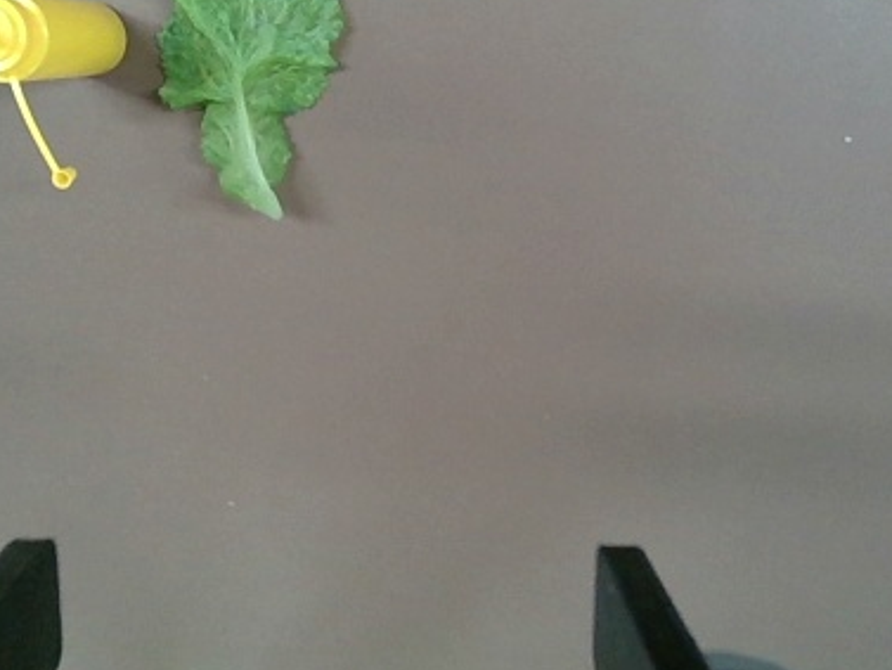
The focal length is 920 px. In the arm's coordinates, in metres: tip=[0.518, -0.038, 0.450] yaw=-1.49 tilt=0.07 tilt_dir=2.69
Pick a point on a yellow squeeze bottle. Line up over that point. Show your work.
Yellow squeeze bottle: pixel (15, 34)
Going straight down, the gripper lands at: (397, 203)
Gap right in the image ≈ -0.182 m
Gap up in the image ≈ 0.107 m
Image right, in the arm's axes = (cos(yaw), sin(yaw)) = (cos(-1.49), sin(-1.49)) = (0.081, -0.997)
Image up, in the arm's axes = (-sin(yaw), cos(yaw)) = (0.997, 0.081)
Move = gap right × image right + gap up × image up = -0.182 × (0.081, -0.997) + 0.107 × (0.997, 0.081) = (0.092, 0.190) m
Goal = tip + move = (0.518, -0.038) + (0.092, 0.190) = (0.610, 0.152) m
Distance to move = √(0.092² + 0.190²) = 0.211 m
Lined up before the move (within 0.02 m)? 0.211 ≥ 0.02, so no
